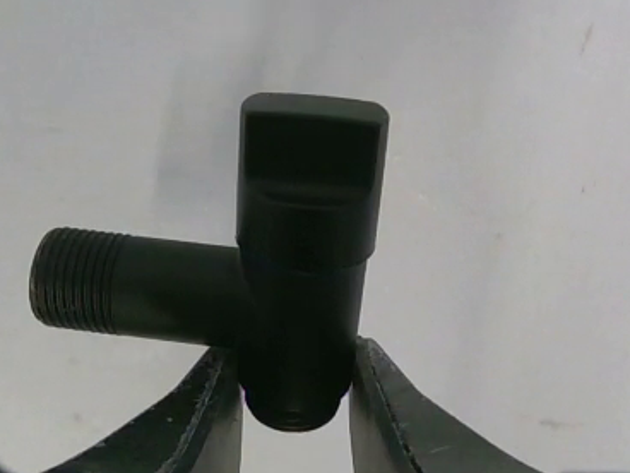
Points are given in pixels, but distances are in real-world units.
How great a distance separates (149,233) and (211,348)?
0.279ft

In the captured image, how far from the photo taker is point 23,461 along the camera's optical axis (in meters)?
0.219

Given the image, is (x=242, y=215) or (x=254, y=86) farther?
(x=254, y=86)

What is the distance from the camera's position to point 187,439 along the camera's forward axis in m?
0.088

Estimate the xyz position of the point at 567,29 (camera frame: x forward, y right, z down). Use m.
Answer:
(0.207, 0.076, -0.062)

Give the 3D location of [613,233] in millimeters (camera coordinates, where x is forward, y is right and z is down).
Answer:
(219, 97, -1)

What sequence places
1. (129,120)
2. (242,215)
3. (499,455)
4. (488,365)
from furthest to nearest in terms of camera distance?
(488,365) > (129,120) > (242,215) > (499,455)

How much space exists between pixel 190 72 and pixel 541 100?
107 mm

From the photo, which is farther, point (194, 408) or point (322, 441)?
point (322, 441)

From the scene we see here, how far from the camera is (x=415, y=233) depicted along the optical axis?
0.215m

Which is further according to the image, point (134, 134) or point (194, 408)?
point (134, 134)

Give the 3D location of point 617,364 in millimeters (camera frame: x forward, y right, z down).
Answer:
(228, 103, 44)

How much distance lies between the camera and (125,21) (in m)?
0.197

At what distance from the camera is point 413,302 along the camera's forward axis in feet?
0.717

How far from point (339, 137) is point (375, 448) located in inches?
1.92

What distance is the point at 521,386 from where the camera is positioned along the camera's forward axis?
0.227m

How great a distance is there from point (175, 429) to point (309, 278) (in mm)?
36

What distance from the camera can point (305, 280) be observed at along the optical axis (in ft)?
0.381

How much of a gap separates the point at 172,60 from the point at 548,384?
16.2cm

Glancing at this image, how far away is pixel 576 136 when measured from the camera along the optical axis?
213mm

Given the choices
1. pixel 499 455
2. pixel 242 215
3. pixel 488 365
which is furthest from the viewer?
pixel 488 365

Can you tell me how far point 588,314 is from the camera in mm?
224

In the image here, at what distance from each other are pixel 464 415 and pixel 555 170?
8.7 centimetres
